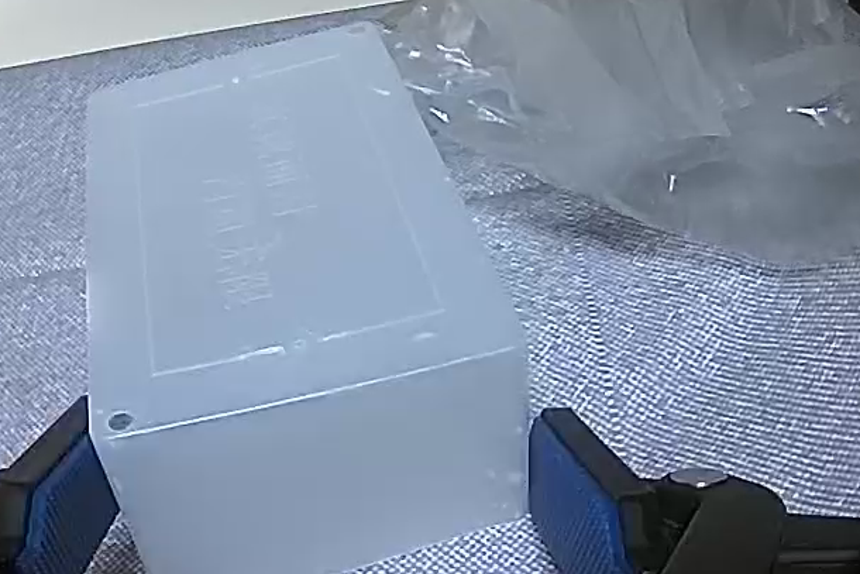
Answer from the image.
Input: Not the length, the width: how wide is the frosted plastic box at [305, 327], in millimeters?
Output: 52 mm
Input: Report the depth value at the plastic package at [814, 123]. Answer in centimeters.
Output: 16 cm
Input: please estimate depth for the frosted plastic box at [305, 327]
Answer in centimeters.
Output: 13 cm
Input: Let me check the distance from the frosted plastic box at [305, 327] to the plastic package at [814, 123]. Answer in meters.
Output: 0.09 m
